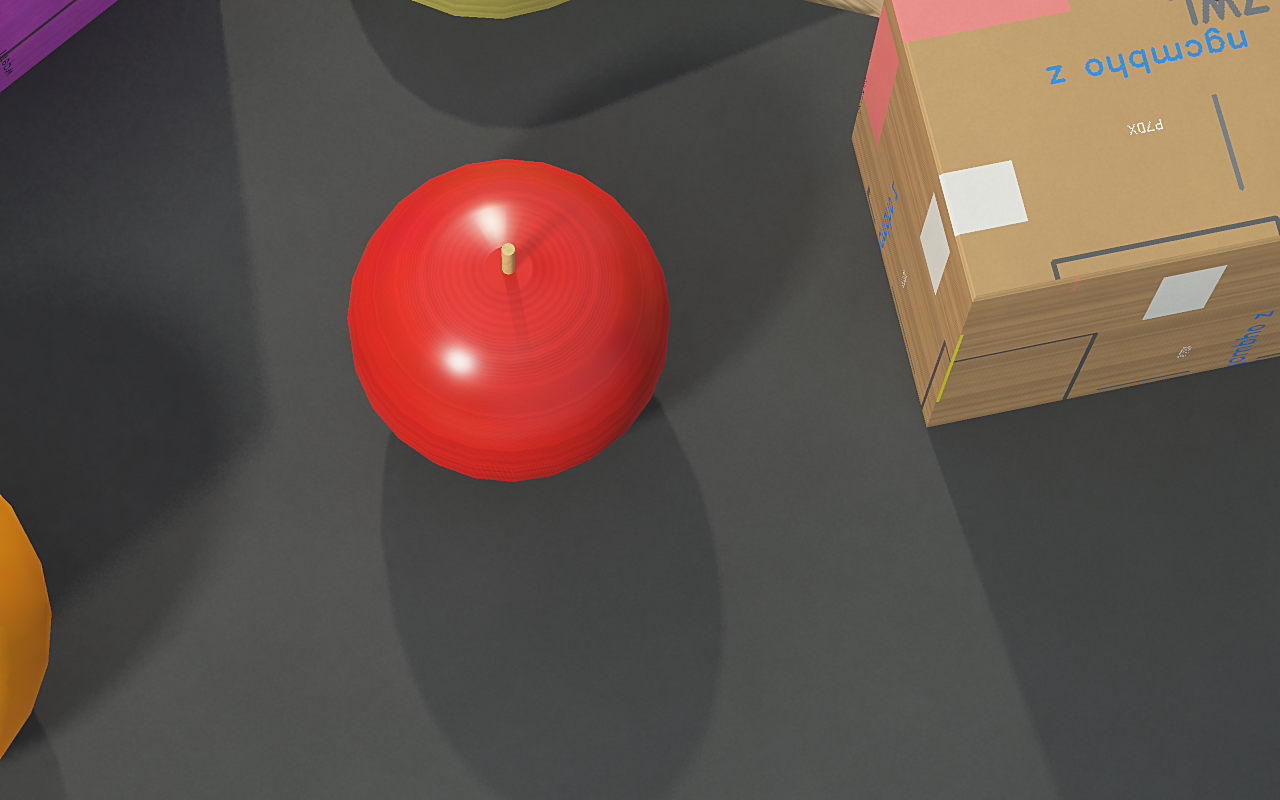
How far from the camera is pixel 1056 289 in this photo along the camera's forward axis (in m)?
0.626

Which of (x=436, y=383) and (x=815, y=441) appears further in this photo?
(x=815, y=441)

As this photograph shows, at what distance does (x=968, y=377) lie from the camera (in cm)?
66.7

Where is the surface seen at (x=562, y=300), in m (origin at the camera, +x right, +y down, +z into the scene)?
(-0.015, -0.019, 0.639)

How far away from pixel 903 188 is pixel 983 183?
4.0cm

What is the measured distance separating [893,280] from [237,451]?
0.463 ft

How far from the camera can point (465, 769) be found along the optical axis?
26.32 inches

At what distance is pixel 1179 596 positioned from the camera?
0.685 meters

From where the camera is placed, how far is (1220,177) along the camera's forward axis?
0.631m

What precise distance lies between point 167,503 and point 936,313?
162 millimetres

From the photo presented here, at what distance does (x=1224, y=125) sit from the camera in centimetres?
63.4

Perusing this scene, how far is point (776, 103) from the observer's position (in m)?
0.717

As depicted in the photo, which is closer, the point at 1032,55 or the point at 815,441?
the point at 1032,55

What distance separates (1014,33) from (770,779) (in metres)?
0.157

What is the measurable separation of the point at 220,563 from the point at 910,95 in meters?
0.170

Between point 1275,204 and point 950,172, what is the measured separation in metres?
0.062

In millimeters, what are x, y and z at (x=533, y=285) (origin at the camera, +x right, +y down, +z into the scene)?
(-20, -22, 639)

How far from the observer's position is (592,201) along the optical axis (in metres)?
0.654

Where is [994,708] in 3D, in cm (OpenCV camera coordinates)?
(7.2, 6.3, 67.6)

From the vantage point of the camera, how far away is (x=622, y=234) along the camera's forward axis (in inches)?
25.71

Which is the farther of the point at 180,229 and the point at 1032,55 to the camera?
the point at 180,229
